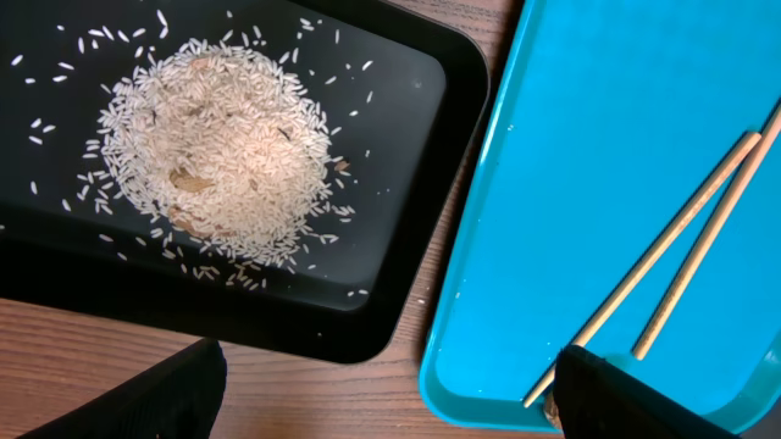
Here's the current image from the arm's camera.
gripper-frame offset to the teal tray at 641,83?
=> 14.6 cm to the right, 4.3 cm up and 17.2 cm forward
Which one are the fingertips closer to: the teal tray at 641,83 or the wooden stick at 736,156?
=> The teal tray
